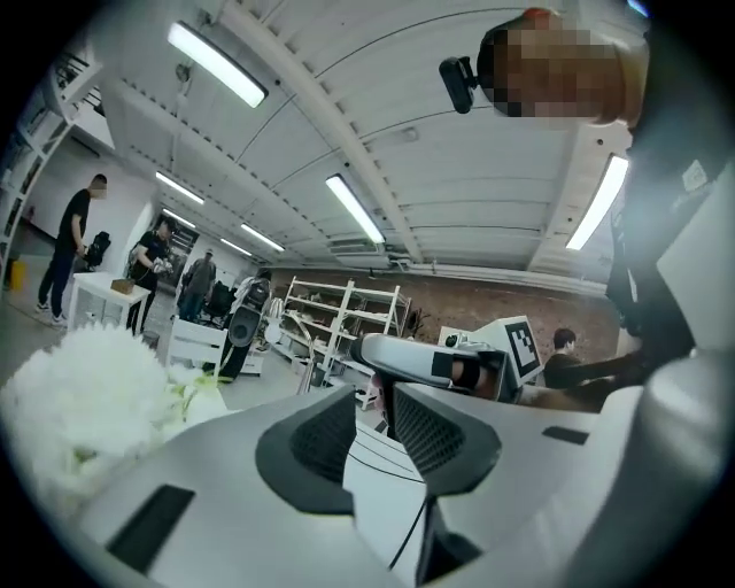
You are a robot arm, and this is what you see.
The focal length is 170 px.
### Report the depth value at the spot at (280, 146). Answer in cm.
approximately 162.6 centimetres

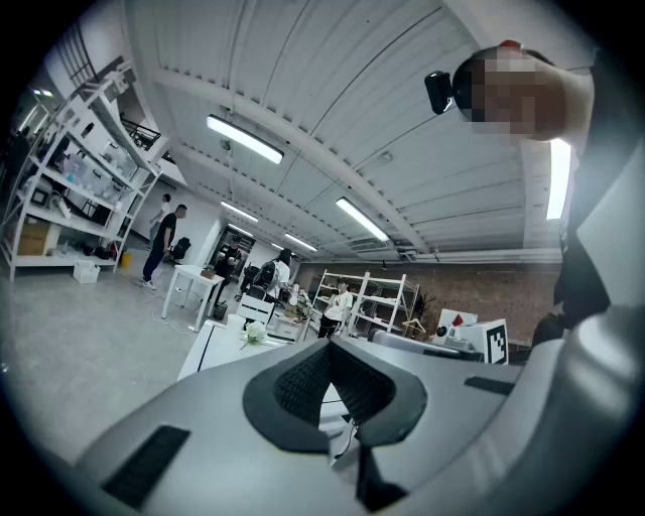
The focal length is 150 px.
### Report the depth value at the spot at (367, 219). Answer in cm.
approximately 236.6 centimetres

